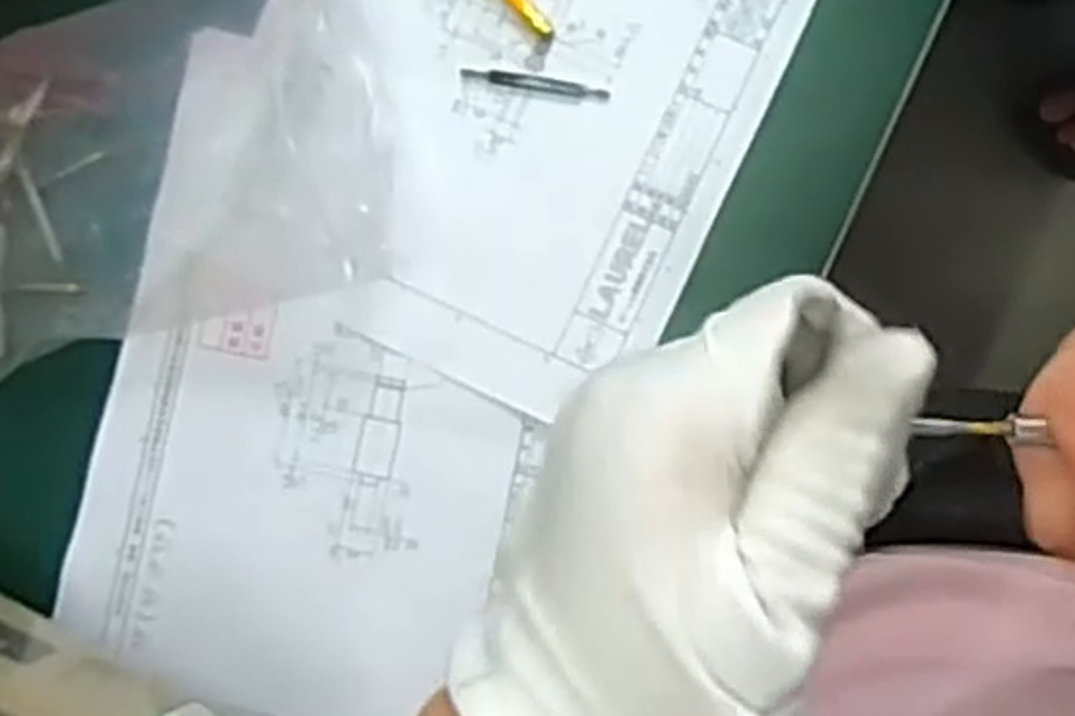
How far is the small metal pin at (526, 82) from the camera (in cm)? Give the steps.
Edges: (461, 68), (609, 98)
Physical size ~ 6.3 cm
Size in the image = sqrt((609 - 461)**2 + (98 - 68)**2) = 151 px
Focal length ~ 1260 px
Depth = focal length * physical size / size in the image = 1260 * 6.3 / 151 = 52.6 cm
